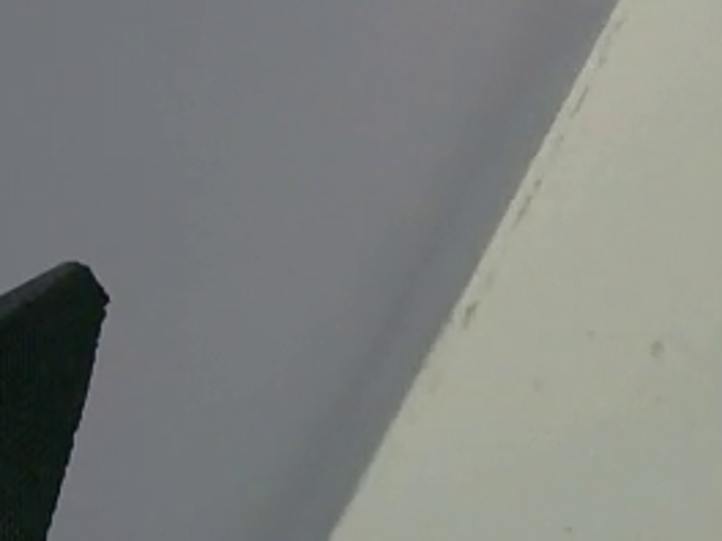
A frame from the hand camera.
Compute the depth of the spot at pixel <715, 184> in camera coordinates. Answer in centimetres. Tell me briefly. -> That's 51.8 centimetres.
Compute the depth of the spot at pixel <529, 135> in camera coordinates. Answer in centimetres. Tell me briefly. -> That's 65.7 centimetres.
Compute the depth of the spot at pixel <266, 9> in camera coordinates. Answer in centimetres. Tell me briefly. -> That's 58.0 centimetres.
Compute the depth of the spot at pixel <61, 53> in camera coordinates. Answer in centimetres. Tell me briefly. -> That's 54.7 centimetres.
